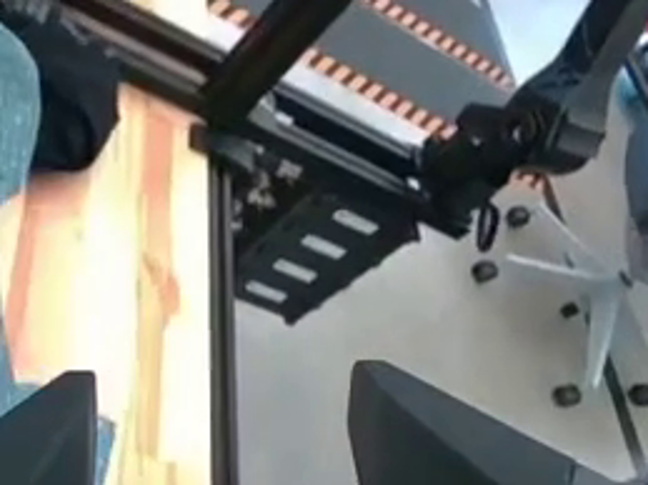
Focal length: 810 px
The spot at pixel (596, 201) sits 2.86 meters from the camera.
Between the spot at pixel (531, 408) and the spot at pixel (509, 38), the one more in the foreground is the spot at pixel (531, 408).
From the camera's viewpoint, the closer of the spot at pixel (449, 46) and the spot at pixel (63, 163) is the spot at pixel (63, 163).
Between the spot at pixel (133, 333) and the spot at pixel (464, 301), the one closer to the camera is the spot at pixel (133, 333).
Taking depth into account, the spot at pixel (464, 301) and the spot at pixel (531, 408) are 0.32 meters apart.
